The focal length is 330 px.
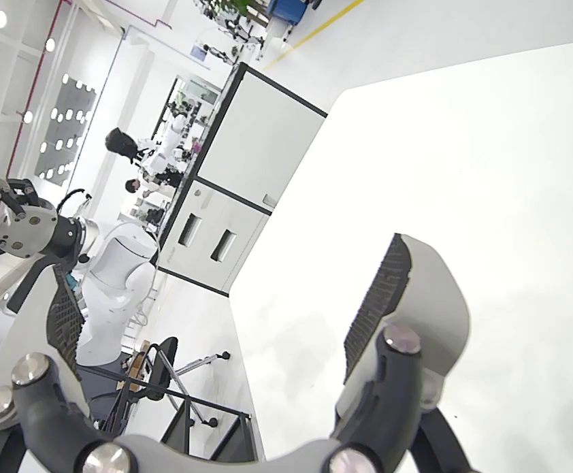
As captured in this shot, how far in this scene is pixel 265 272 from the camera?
0.73 metres

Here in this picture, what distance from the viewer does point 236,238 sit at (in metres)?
1.12

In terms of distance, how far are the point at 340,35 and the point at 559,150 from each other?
10.105ft

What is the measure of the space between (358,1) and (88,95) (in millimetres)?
4589

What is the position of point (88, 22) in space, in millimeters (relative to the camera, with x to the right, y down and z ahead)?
(-3216, -3519, 4862)

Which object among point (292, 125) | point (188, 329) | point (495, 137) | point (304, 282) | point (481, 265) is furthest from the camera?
point (188, 329)

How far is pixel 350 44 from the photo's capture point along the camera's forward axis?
2583mm

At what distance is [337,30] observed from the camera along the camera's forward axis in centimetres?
300.2

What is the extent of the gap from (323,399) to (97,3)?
21.233 ft

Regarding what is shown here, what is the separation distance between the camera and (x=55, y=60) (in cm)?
480.1

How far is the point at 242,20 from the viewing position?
4752 mm

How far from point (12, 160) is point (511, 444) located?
6.76 meters

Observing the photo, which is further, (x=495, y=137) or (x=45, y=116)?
(x=45, y=116)

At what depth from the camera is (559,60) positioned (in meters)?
0.33

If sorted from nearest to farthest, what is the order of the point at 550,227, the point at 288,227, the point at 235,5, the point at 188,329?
the point at 550,227
the point at 288,227
the point at 188,329
the point at 235,5

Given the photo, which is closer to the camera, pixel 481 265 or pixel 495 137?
pixel 481 265

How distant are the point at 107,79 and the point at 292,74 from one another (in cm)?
353.9

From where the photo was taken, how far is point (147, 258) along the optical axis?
1.573 ft

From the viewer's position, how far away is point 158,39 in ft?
16.92

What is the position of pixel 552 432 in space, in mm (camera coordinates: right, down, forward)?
(172, 126, 215)

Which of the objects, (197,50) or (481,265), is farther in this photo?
(197,50)

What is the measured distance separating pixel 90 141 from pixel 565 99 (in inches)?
249.06

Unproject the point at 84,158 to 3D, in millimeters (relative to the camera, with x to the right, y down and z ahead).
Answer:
(-3529, -1376, 5269)
